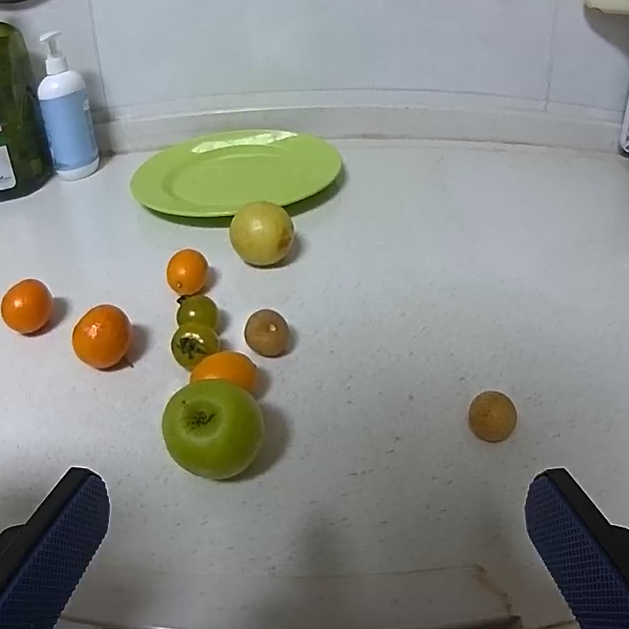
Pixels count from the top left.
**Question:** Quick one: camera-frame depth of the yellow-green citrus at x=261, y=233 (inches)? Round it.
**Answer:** 15in

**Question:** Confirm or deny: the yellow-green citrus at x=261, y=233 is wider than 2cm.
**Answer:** yes

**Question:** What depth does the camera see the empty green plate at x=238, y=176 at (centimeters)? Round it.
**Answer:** 53cm

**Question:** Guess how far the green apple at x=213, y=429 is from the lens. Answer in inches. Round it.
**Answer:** 9in

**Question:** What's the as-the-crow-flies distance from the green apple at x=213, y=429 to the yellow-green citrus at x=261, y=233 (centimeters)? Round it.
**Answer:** 19cm

